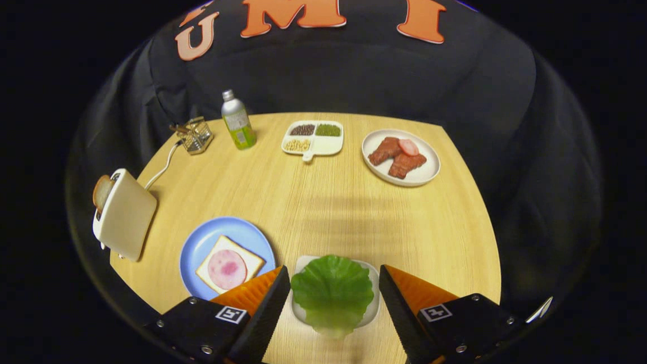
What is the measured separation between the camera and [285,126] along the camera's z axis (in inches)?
22.56

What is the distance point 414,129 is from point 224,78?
775 millimetres

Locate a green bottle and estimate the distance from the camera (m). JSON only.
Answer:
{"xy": [238, 121], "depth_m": 0.417}

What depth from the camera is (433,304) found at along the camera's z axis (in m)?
0.067

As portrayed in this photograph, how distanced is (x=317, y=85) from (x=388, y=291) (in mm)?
678

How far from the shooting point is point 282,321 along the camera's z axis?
21.0 centimetres

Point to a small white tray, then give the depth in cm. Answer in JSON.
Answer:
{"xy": [373, 273], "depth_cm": 25.5}

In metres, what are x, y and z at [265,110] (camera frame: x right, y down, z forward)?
(-0.247, -0.352, 0.706)

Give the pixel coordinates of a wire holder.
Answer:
(196, 136)

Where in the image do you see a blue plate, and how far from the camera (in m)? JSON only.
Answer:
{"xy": [206, 242], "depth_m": 0.297}

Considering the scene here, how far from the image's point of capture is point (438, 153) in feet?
1.482

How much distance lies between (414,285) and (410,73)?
0.655 metres

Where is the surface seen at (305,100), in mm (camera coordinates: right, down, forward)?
(-73, -357, 641)

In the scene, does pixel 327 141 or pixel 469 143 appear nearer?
pixel 327 141

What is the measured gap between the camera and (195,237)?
29.1 centimetres

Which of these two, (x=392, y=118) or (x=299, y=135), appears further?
(x=392, y=118)

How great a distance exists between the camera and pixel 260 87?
1.993 feet

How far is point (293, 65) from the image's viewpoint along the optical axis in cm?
50.9

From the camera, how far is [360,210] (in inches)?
13.68

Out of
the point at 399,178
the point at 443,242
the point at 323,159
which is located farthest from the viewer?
the point at 323,159

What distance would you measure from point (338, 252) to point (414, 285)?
20.8 centimetres
